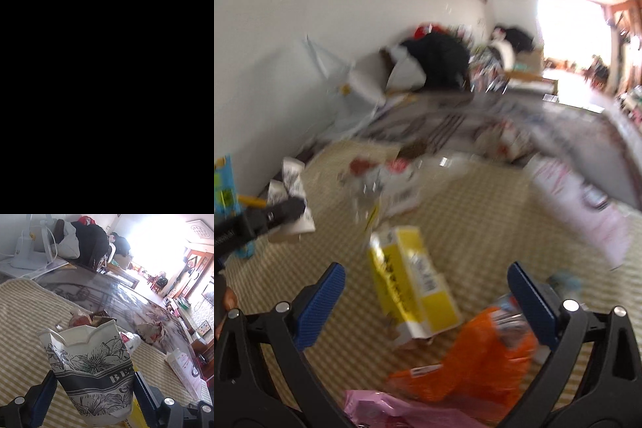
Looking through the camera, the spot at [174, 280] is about 4453 mm away.
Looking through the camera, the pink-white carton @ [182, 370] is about 297 mm away.
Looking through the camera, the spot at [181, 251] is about 4203 mm away.
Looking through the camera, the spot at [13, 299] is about 261 mm away.
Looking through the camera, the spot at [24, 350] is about 189 mm away.
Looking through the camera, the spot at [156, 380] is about 279 mm away.
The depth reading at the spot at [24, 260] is 399 mm.
